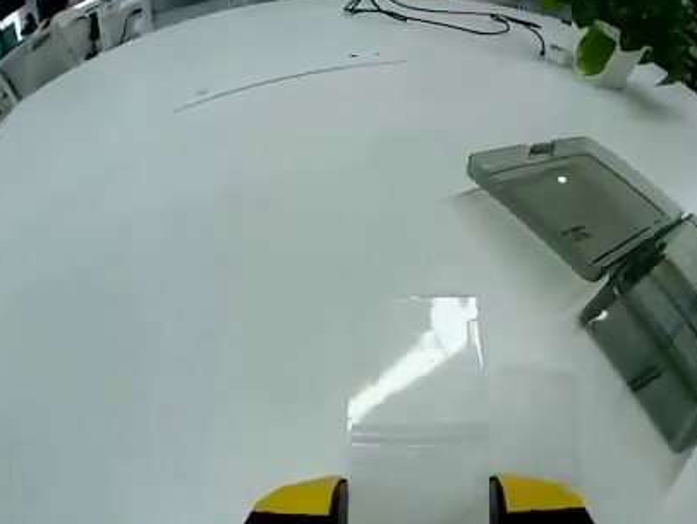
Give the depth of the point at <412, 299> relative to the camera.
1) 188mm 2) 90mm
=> 1
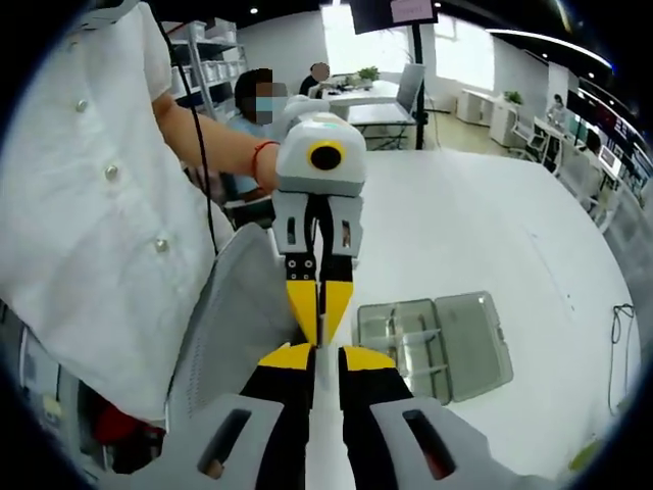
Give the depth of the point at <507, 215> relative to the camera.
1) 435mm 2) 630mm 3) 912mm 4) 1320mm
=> 1
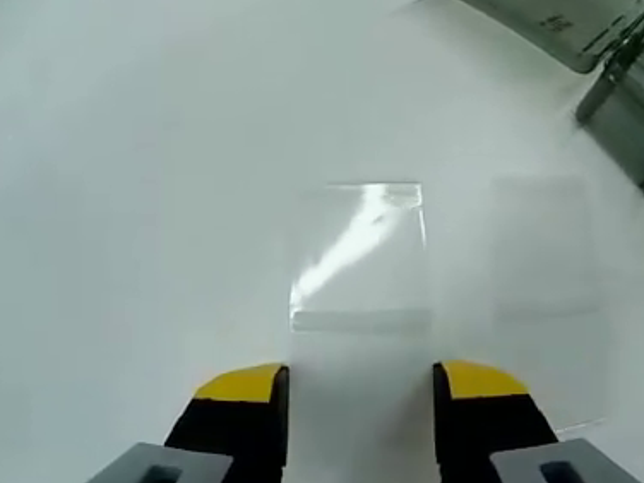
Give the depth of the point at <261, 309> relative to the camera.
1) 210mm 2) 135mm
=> 2
